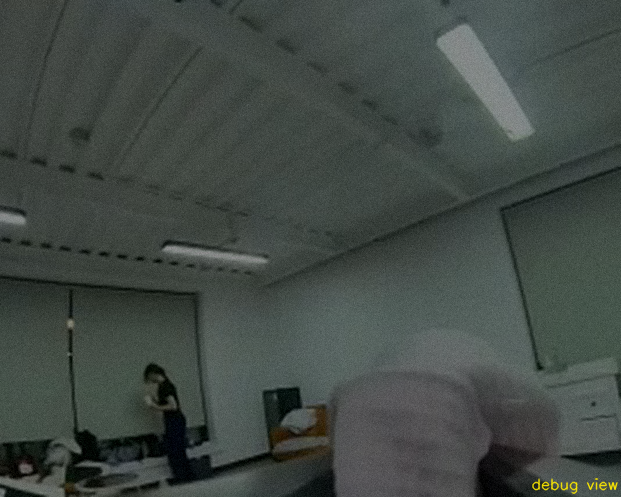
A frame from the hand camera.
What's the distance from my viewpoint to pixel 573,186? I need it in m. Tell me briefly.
Along the camera's viewing axis, pixel 573,186 is 2.7 metres out.
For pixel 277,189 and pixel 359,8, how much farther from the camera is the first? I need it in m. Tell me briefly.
Pixel 277,189 is more remote from the camera than pixel 359,8 by 1.8 metres.
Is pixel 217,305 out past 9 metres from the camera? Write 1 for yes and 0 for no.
0
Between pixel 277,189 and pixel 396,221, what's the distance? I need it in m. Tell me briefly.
A string stretched from pixel 277,189 to pixel 396,221 would measure 1.4 metres.
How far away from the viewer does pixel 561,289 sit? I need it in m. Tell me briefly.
In this image, the depth of pixel 561,289 is roughly 2.7 metres.
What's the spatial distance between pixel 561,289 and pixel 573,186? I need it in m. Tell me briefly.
Straight-line distance, pixel 561,289 to pixel 573,186: 1.0 metres.
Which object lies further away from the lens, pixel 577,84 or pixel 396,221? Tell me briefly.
Measured from the camera, the farther of pixel 577,84 and pixel 396,221 is pixel 396,221.
